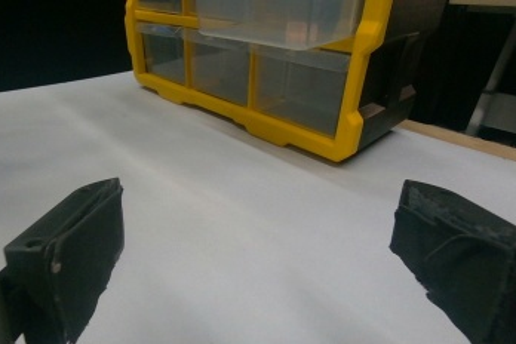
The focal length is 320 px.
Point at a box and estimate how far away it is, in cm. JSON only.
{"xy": [286, 24], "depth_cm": 24.1}
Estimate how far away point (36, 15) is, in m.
0.574
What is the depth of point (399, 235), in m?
0.082
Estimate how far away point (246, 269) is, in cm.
21.0
